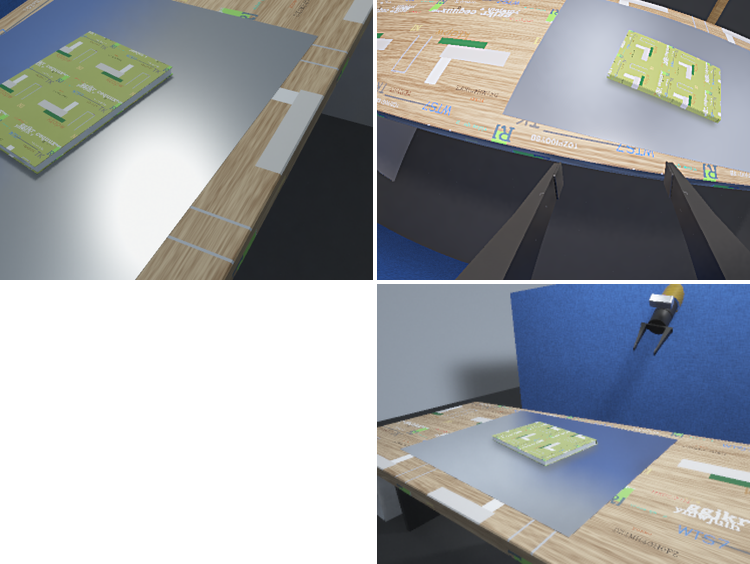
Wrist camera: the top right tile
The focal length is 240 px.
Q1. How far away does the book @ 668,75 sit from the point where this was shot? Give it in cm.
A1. The book @ 668,75 sits about 43.3 cm away.

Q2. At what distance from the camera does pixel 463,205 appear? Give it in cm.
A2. Around 119.1 cm.

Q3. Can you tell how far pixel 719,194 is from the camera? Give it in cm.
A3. About 124.8 cm from the camera.

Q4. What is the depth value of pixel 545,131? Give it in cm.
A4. Pixel 545,131 sits about 37.7 cm away.

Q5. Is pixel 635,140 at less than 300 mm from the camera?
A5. No.

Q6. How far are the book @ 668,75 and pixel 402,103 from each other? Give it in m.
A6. approx 0.522 m

